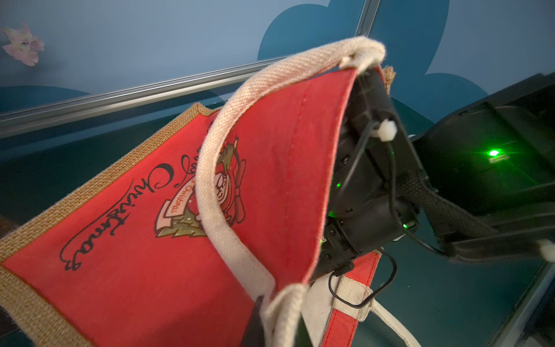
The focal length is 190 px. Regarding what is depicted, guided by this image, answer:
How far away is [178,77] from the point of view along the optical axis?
46.8 centimetres

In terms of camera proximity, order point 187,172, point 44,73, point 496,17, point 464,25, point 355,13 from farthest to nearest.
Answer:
point 355,13 > point 464,25 > point 496,17 > point 44,73 > point 187,172

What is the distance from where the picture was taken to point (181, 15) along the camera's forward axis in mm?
399

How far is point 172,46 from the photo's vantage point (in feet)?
1.393

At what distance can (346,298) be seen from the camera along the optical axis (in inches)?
10.40

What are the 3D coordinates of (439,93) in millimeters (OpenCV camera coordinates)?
(468, -241, 550)

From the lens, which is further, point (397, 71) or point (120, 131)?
point (397, 71)

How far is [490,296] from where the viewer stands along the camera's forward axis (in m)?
0.301

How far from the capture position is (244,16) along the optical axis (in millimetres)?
455

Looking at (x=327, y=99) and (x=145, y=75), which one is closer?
(x=327, y=99)

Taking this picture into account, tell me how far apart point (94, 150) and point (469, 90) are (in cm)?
91.1

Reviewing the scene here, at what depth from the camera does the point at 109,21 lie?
35.4 centimetres

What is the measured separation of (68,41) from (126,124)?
0.522 ft

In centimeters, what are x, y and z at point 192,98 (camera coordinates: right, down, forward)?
(-21.6, -21.2, 51.0)

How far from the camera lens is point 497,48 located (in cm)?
43.9

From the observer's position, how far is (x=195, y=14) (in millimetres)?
408

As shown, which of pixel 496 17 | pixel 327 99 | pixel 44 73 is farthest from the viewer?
pixel 496 17

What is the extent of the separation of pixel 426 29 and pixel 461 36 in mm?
84

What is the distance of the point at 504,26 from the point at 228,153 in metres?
0.666

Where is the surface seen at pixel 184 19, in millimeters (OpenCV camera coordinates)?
(-188, -323, 405)

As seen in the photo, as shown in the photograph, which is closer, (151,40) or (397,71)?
(151,40)

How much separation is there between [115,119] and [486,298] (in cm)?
77.9

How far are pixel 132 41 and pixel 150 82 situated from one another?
3.02 inches
